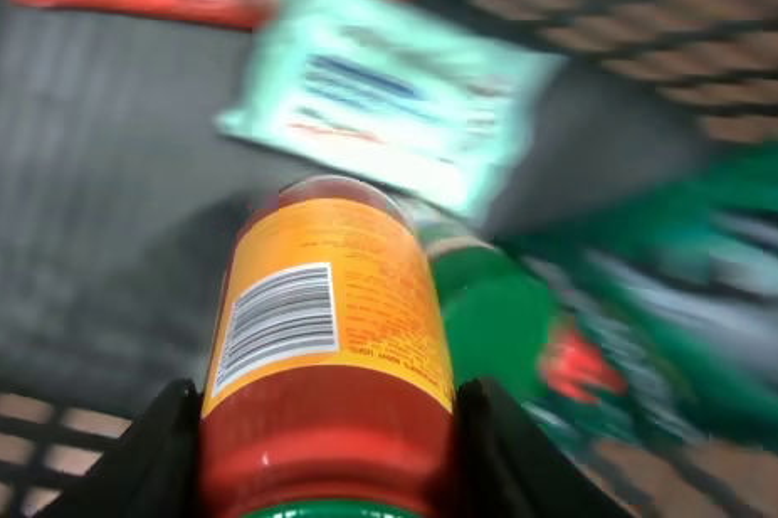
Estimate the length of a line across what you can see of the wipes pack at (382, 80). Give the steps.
Actual size ≈ 12.8 cm
Endpoints: (258, 37), (529, 131)
Size in the image = √((529 - 258)² + (131 - 37)²) = 287 px
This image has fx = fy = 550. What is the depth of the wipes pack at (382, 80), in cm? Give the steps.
Distance from the camera = focal length × actual size / size in the image = 550 × 12.8 / 287 = 24.5 cm
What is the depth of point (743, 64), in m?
0.21
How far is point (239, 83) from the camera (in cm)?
24.1
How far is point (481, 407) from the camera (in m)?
0.08
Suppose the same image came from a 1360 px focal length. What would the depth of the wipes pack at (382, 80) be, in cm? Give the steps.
Distance from the camera = focal length × actual size / size in the image = 1360 × 12.8 / 287 = 60.7 cm
